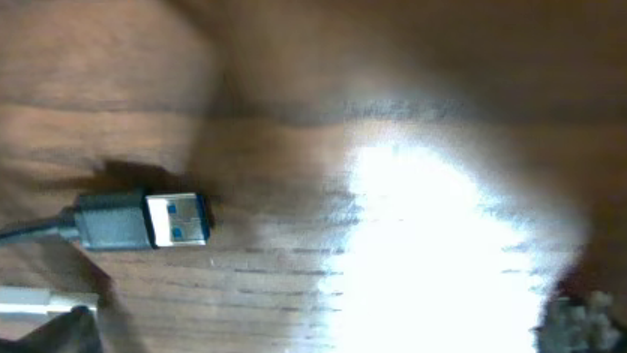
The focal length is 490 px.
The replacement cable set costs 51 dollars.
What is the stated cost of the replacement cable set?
51 dollars

what is distance of the USB plug located at (174, 218) to the camera
No need to be exact.
~116 mm

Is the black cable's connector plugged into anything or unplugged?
Unplugged

distance the surface at (18, 66) and the USB plug located at (174, 218)
No need to be exact.
~52 mm

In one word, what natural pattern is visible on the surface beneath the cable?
Woodgrain

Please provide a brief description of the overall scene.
A black cable with a metal-tipped USB connector lies on a brown wood-grain surface, with a silvery-white connector-like object below it at the left edge. A bright glare covers much of the surface to the right. Dark, blurred shapes, probably parts of the gripper, appear in the lower corners.

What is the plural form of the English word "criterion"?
Criteria

